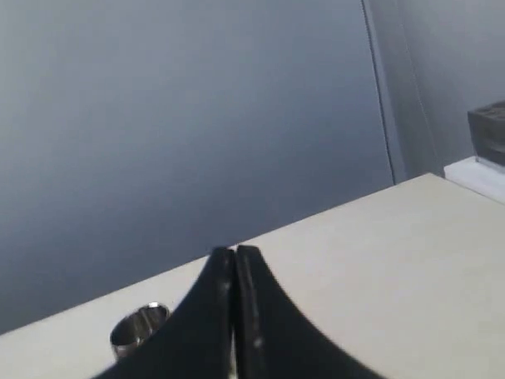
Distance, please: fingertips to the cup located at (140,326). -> 399mm
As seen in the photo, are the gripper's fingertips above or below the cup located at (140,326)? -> above
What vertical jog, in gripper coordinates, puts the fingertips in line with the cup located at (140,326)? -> 265mm down
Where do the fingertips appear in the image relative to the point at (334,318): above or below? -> above
